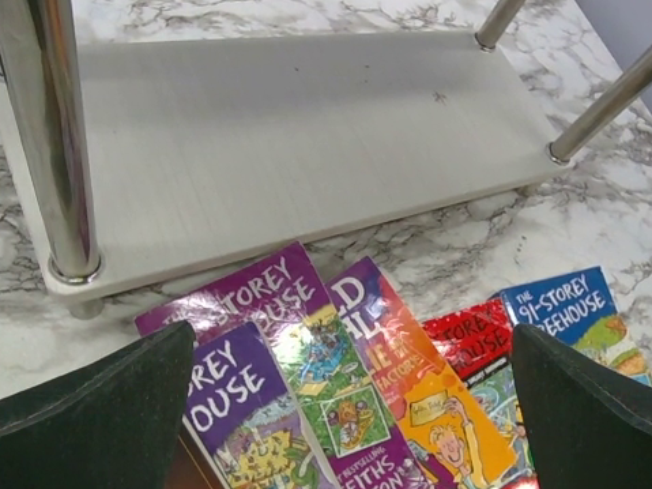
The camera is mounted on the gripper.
Question: In a Ken Burns effect going from the purple book near (245, 421) to the orange Treehouse book near (460, 451), does the view drift left or right?
[A] left
[B] right
Answer: B

Question: Would swinging the camera right bring the orange Treehouse book near (460, 451) closer to the middle of the image?
[A] yes
[B] no
Answer: A

Question: Shifting the gripper to the camera's left: is that moving closer to the purple book near (245, 421)?
[A] no
[B] yes
Answer: B

